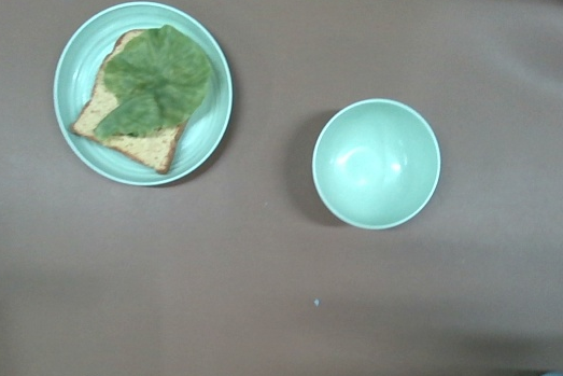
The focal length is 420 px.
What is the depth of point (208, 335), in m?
0.511
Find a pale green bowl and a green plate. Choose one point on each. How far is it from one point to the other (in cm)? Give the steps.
Pale green bowl: at (376, 156), depth: about 47.8 cm
Green plate: at (84, 54), depth: about 46.2 cm
Offset across the image: about 34.8 cm
Depth offset = 47.8 - 46.2 = 1.6 cm
Straight-line distance = sqrt(offset across the image^2 + depth offset^2) = sqrt(34.8^2 + 1.6^2) = 34.8 cm
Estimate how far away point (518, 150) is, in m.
0.485
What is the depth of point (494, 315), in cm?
50.6
